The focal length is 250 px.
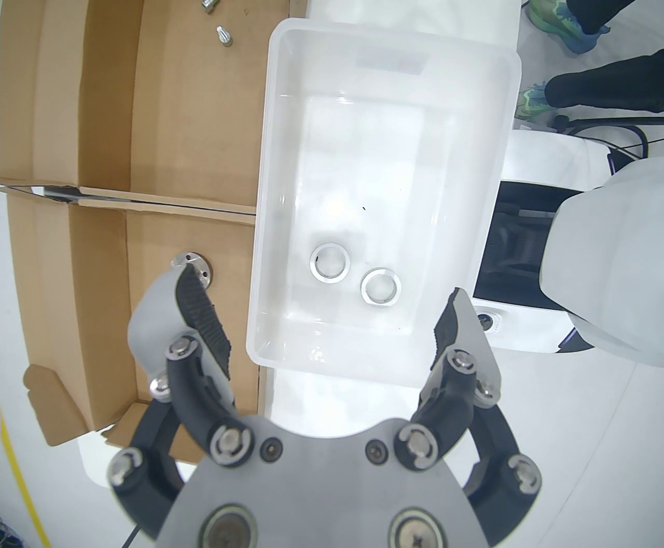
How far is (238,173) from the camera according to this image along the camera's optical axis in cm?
29.9

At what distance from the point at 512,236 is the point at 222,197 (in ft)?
2.46

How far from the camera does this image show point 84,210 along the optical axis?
0.27 meters

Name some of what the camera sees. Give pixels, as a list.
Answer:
- flanged disc (193, 261)
- metal ring (330, 261)

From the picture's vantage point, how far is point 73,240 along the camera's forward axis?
26.8 cm

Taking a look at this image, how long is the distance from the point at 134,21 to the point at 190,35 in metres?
0.07

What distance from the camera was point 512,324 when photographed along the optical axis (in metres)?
0.64

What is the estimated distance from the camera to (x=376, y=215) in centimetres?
29.9

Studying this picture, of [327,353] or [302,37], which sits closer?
[302,37]

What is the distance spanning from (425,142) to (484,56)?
9.9 cm

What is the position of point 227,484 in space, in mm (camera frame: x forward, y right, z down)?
(53, -21, 46)

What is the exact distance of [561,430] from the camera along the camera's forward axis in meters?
1.05

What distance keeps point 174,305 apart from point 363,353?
23.5 cm

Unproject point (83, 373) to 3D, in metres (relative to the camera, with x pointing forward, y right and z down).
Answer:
(0.302, -0.312, 0.125)

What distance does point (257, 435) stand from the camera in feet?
0.20

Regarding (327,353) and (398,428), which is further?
(327,353)

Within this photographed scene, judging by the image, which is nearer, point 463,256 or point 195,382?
point 195,382

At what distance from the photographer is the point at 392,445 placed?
2.38 inches
